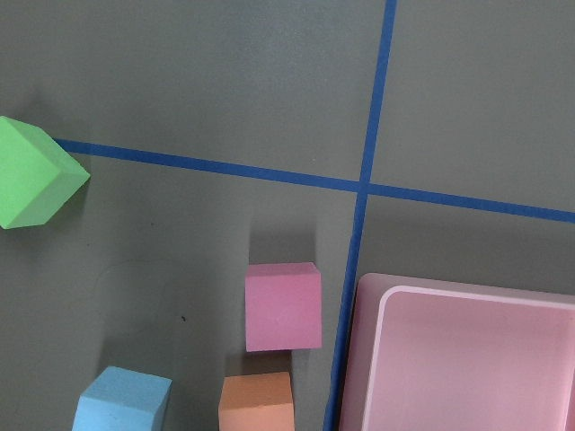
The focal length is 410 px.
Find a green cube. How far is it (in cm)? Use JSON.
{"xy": [40, 175], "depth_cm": 31.0}
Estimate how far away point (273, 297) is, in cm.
32.4
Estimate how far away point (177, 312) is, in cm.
38.0
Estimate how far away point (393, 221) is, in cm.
38.8
